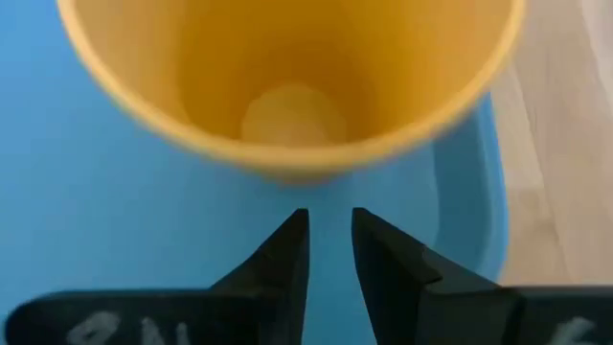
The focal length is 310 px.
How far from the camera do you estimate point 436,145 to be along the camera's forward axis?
0.538ft

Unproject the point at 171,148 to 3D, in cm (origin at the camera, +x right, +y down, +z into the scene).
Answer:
(-6.9, -1.3, 15.9)

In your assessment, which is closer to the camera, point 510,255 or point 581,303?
point 581,303

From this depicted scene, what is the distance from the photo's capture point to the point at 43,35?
16.9 centimetres

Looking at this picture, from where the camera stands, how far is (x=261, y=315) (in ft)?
0.117

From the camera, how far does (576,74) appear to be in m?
0.179

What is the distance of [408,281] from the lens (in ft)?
0.221

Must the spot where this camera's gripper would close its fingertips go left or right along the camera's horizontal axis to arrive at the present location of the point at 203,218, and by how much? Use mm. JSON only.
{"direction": "left", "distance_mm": 61}

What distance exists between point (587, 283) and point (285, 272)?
17.3 cm

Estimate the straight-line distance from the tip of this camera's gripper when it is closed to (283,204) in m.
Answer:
0.051

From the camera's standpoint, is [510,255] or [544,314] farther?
[510,255]

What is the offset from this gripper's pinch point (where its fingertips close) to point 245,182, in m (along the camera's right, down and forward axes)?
(-0.041, -0.014, 0.047)

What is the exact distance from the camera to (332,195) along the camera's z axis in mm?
157

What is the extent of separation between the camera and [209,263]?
147 millimetres

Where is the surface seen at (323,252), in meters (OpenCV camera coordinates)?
(0.008, 0.038, 0.150)

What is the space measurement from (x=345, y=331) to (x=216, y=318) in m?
0.122

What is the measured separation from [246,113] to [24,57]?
125 mm

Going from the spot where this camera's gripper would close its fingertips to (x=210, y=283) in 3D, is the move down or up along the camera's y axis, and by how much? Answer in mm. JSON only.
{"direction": "down", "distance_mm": 33}

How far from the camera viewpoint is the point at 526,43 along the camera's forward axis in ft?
0.597

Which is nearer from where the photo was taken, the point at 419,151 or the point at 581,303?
the point at 581,303

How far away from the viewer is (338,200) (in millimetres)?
157

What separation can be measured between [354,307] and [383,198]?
2.11 inches

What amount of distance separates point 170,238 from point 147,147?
0.048 metres

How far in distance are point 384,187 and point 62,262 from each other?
0.159 meters

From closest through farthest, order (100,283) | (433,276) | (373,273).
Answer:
(433,276) < (373,273) < (100,283)

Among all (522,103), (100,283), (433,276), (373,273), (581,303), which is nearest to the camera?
(581,303)

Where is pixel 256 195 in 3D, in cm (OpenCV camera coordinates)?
(-2.5, 1.1, 15.5)
